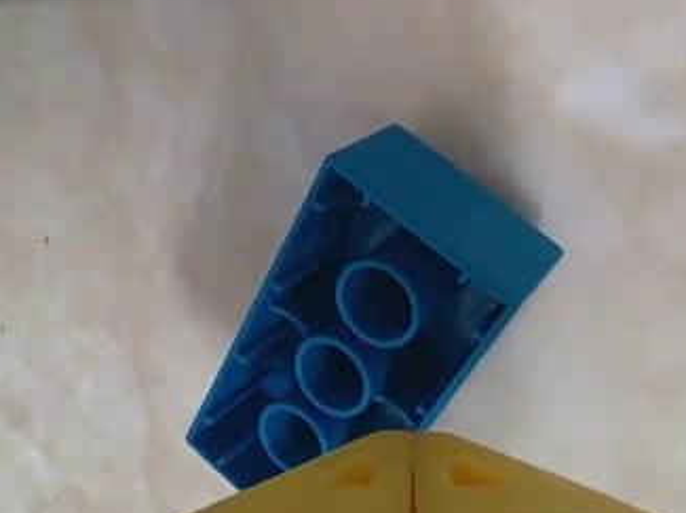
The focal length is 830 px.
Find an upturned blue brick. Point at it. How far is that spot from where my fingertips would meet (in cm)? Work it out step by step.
Where the fingertips would meet: pixel (409, 474), depth: about 9.3 cm
Upturned blue brick: pixel (404, 281), depth: about 11.1 cm
Ahead = object depth - fingertip depth = 11.1 - 9.3 = 1.8 cm
Right of the fingertips: about -0.1 cm
Down from the fingertips: about -1.9 cm
Total distance = sqrt(ahead^2 + right^2 + down^2) = sqrt(1.8^2 + (-0.1)^2 + (-1.9)^2) = 2.6 cm
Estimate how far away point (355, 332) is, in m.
0.12
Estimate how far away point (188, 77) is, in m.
0.15
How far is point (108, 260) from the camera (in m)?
0.17
